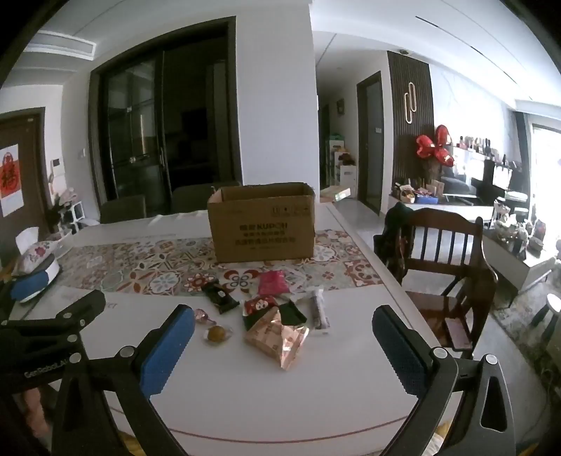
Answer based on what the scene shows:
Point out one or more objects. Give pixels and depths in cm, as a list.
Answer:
- dark green packet (293, 313): 32.8 cm
- white bench (267, 393): 21.5 cm
- patterned tile-print runner (147, 266): 49.1 cm
- twist-wrapped pink candy (202, 316): 31.9 cm
- crinkled copper-foil bag (279, 339): 25.6 cm
- pink-red packet (272, 282): 38.9 cm

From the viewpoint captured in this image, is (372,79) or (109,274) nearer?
(109,274)

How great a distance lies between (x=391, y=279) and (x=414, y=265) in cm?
31.8

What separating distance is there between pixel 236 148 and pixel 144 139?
906 millimetres

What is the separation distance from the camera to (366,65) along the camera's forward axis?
7.328ft

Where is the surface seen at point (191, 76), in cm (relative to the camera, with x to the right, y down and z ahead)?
(-78.7, -141.2, 132.0)

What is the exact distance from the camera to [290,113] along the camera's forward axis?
4.556ft

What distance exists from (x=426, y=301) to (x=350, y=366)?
1.869 ft

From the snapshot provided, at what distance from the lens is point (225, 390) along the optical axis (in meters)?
0.216

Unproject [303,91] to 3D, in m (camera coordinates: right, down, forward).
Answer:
(0.143, -1.105, 1.315)

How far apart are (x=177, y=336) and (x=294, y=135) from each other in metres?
1.615

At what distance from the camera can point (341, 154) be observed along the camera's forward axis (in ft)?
12.085

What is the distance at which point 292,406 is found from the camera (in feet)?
0.651

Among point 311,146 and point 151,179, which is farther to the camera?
point 151,179

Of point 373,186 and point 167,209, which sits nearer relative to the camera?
point 167,209

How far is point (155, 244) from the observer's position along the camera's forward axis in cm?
61.5

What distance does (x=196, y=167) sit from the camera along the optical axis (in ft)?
5.529

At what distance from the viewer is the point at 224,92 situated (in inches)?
54.68
